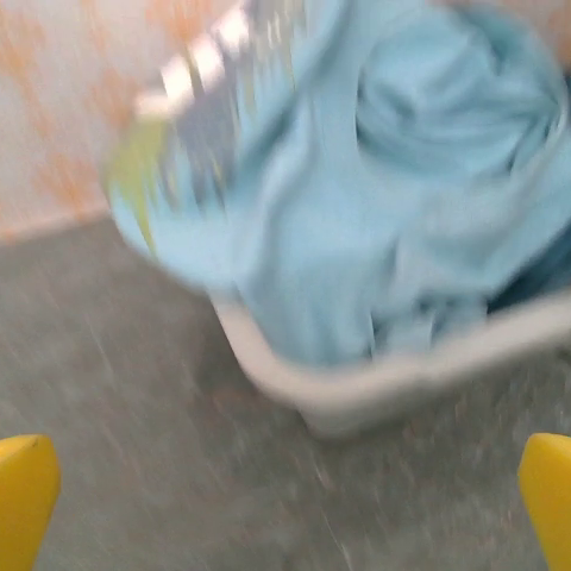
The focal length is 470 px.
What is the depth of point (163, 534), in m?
0.236
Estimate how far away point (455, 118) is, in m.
0.249
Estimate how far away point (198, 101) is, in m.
0.253
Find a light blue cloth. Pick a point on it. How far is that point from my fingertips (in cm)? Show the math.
Where the fingertips would meet: pixel (288, 456), depth ≈ 9.3 cm
Light blue cloth: pixel (428, 163), depth ≈ 24.4 cm
Ahead = object depth - fingertip depth = 24.4 - 9.3 = 15.1 cm
Right of the fingertips ≈ 7.4 cm
Down from the fingertips ≈ -9.7 cm
Distance = √(ahead² + right² + down²) = √(15.1² + 7.4² + (-9.7)²) = 19.4 cm
